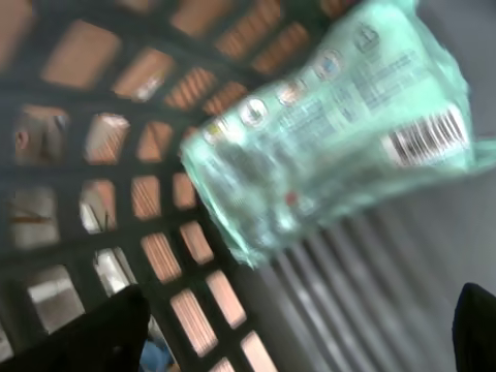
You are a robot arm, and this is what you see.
**Question:** If a sideways scanning beam hits the white barcode label at (432,137) after the green pack at (347,134), is it travelling toward the left or right?
**Answer:** Right.

**Question:** To stop the white barcode label at (432,137) from being pushed sideways into the green pack at (347,134), which side of the white barcode label at (432,137) should a stopper go on, right or left, as the camera sees it?
**Answer:** Left.

